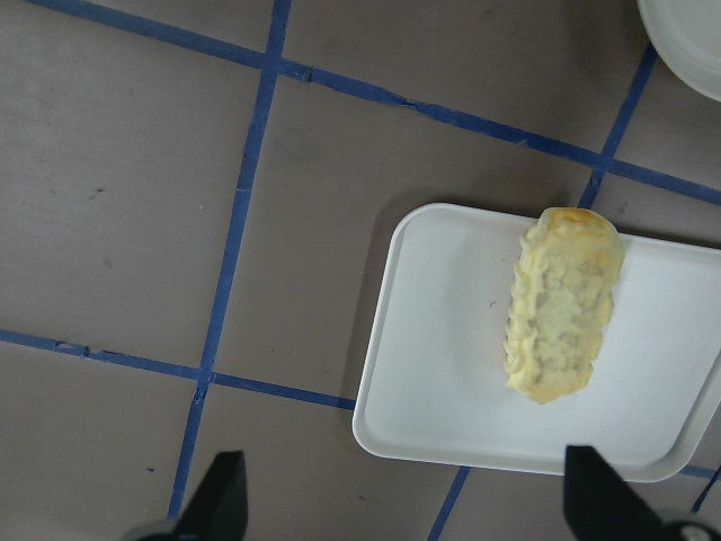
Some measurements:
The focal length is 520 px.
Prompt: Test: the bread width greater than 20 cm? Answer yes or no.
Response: no

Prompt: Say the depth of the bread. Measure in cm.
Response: 33.9

